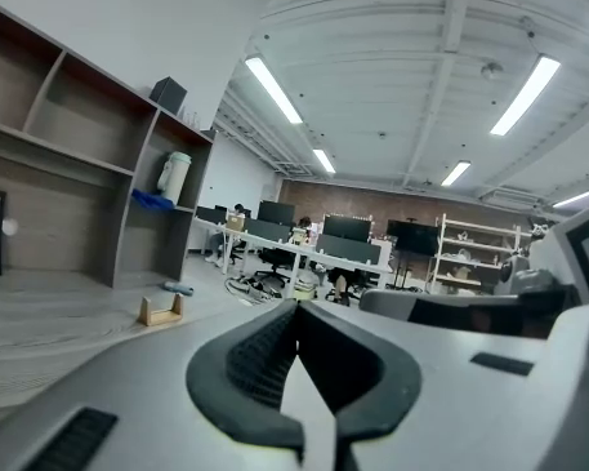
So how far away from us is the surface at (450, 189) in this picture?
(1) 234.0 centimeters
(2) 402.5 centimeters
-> (2) 402.5 centimeters
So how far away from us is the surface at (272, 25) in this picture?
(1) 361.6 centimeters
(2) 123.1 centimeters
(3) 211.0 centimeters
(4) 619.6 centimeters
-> (2) 123.1 centimeters
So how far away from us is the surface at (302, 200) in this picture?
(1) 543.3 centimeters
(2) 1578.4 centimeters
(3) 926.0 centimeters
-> (1) 543.3 centimeters
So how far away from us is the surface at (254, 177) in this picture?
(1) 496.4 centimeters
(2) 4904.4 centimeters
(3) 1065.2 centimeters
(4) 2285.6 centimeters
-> (1) 496.4 centimeters
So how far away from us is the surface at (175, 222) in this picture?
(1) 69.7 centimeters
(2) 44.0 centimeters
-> (1) 69.7 centimeters
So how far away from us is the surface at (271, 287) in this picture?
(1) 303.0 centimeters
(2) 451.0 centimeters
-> (1) 303.0 centimeters
